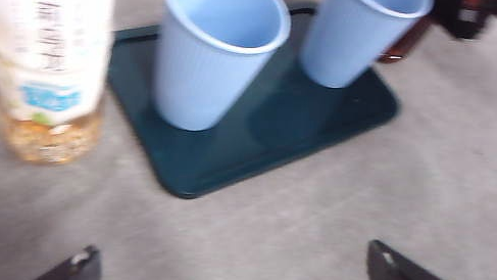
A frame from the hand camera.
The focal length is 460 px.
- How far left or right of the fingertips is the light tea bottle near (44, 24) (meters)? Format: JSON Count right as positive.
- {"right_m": -0.088}
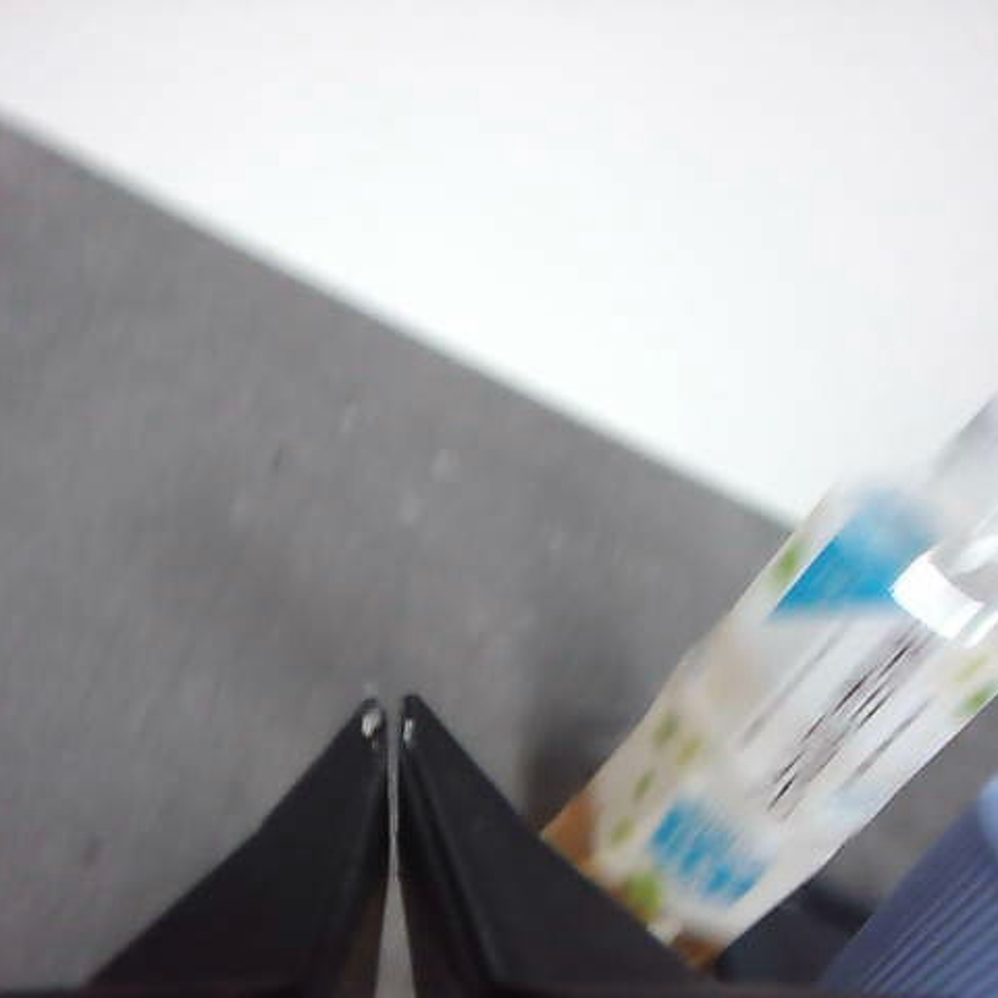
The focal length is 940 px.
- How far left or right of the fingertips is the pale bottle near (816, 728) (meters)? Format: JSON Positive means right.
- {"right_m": 0.106}
